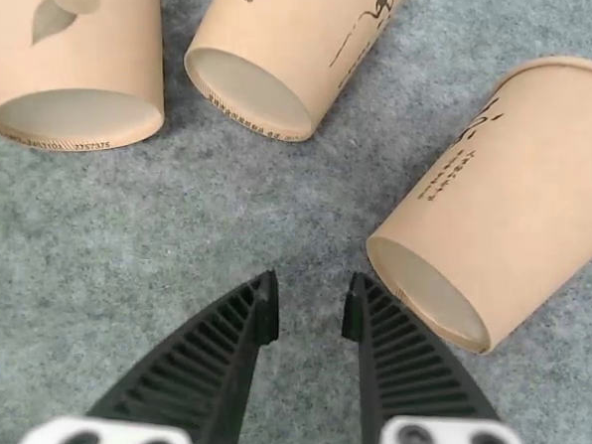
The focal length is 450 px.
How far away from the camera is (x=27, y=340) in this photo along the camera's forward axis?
0.15 meters

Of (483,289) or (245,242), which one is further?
(245,242)

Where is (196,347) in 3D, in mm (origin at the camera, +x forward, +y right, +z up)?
(99, -22, -27)

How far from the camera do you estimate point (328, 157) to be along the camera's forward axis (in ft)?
0.61

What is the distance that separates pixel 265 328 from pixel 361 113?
113 millimetres

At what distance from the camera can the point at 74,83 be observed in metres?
0.12

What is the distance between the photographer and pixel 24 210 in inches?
6.31

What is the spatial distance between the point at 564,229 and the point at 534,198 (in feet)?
0.04

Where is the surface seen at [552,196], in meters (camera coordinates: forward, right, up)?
(0.132, 0.075, 0.008)

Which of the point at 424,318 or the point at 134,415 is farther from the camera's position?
the point at 424,318

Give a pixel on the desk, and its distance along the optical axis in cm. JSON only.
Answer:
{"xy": [282, 226], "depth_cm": 17.4}

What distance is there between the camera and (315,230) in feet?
0.58

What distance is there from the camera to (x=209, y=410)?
8.2cm

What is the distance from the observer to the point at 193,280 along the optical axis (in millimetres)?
162

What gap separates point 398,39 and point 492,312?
0.14 m

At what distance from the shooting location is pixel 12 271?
15.3 centimetres

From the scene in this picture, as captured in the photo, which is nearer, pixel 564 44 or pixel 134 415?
pixel 134 415

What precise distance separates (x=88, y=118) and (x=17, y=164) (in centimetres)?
4.2
